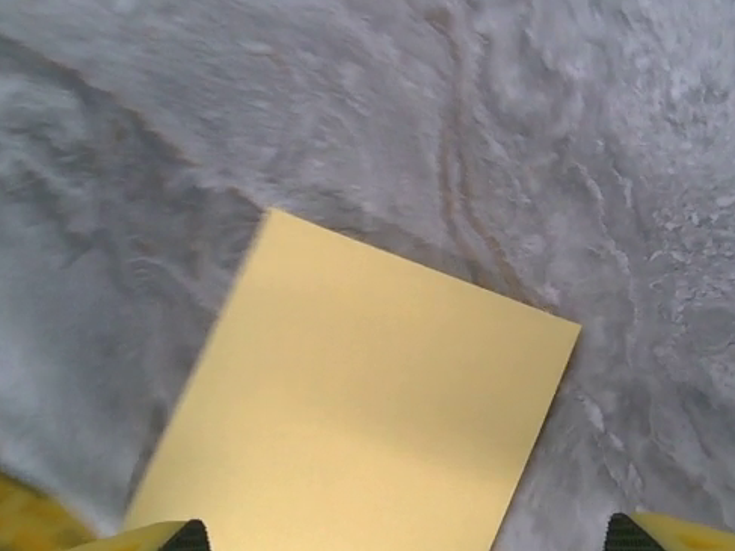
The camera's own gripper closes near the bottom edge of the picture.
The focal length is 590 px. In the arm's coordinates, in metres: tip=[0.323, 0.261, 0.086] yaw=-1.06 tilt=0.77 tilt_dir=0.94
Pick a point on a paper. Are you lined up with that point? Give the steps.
Paper: at (355, 459)
Spot straight below the gripper: (504, 513)
Error right in the picture: about -0.043 m
Error up in the picture: about 0.015 m
Picture right, in the arm's axes = (cos(yaw), sin(yaw)) = (cos(-1.06), sin(-1.06)) = (0.489, -0.872)
Picture up, in the arm's axes = (-sin(yaw), cos(yaw)) = (0.872, 0.489)
Move = error right * picture right + error up * picture up = -0.043 * (0.489, -0.872) + 0.015 * (0.872, 0.489) = (-0.008, 0.045) m
New position = tip + move = (0.323, 0.261) + (-0.008, 0.045) = (0.315, 0.306) m
Distance to move = sqrt((-0.008)^2 + 0.045^2) = 0.046 m
Lined up (within 0.02 m)? 0.046 >= 0.02, so no
